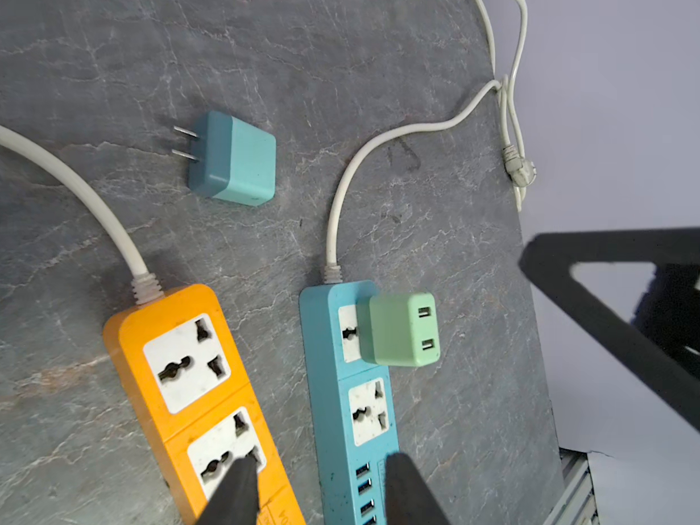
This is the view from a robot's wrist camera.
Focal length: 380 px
**Question:** Is the green plug at pixel (x=396, y=319) small enough across to fit between gripper fingers set to 100 mm? (yes/no)
**Answer:** Yes.

**Question:** Relative to the blue power strip at pixel (x=347, y=383), where is the green plug at pixel (x=396, y=319) along the camera's left/right, up/down and forward/back axes? I need it in mm. No need to be exact.
**Answer:** right 28, up 41, back 17

